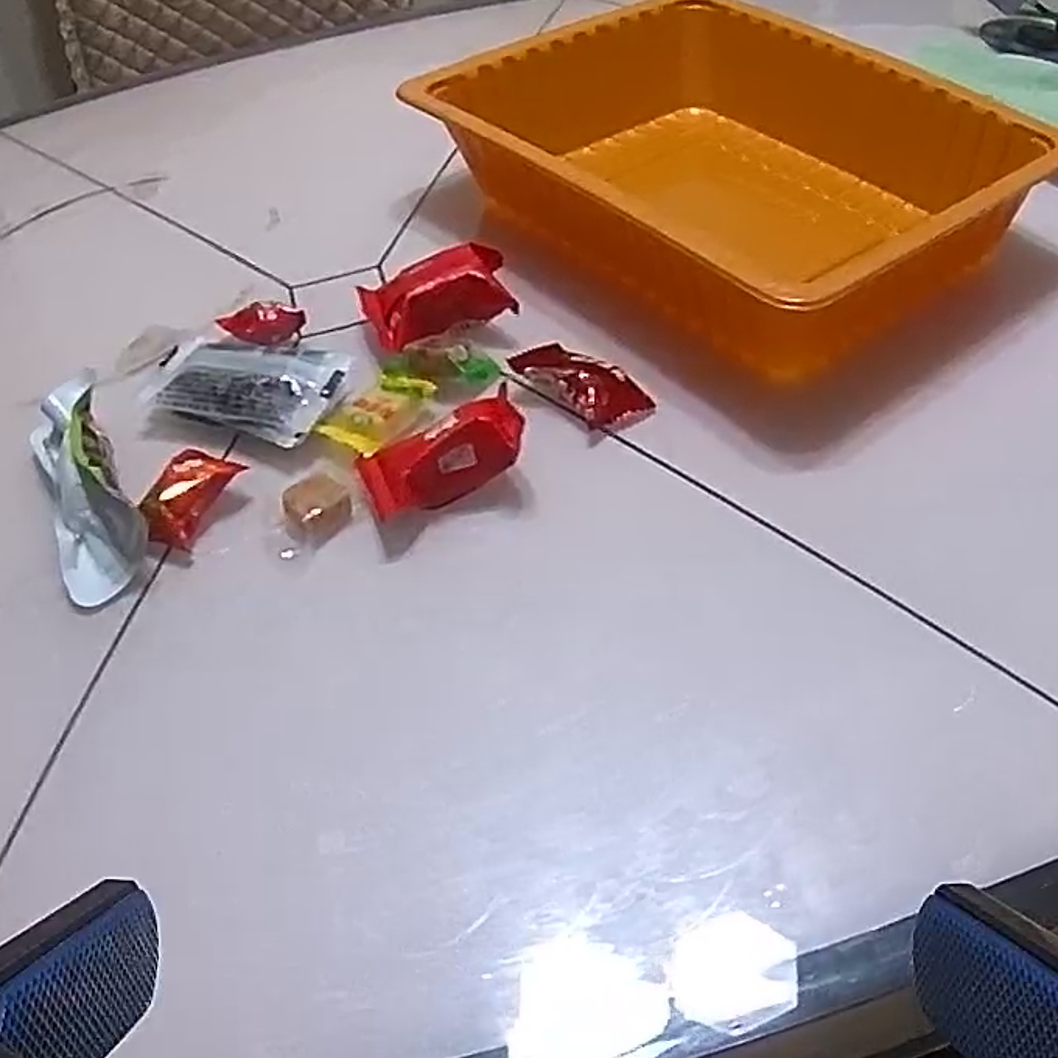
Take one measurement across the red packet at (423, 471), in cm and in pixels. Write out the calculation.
Actual size: about 6.5 cm
Edges: (369, 500), (523, 419)
Size in pixels = sqrt((523 - 369)^2 + (500 - 419)^2) = 174 px
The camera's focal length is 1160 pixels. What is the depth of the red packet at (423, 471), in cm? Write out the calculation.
Depth = focal length * actual size / size in pixels = 1160 * 6.5 / 174 = 43.3 cm
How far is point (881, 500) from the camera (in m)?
0.425
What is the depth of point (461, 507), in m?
0.440
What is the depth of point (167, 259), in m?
0.582
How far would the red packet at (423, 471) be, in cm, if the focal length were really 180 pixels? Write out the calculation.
Depth = focal length * actual size / size in pixels = 180 * 6.5 / 174 = 6.7 cm
